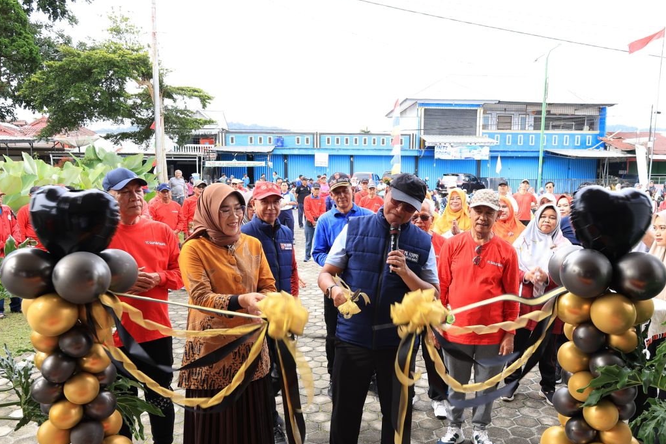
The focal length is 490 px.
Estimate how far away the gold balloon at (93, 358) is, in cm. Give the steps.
Edges: (103, 346), (82, 369)
Real size ≈ 12.2 cm
Apparent size = √((103 − 82)² + (369 − 346)²) = 31 px
Distance = focal length × real size / apparent size = 490 × 12.2 / 31 = 192.8 cm
